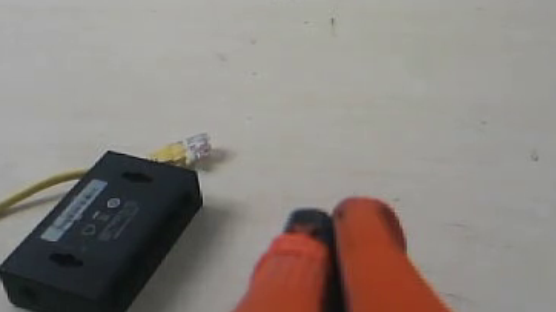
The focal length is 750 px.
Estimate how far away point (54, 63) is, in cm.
51.7
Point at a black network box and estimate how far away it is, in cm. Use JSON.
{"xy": [106, 237], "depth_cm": 34.6}
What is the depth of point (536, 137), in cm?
42.1
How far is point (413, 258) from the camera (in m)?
0.355
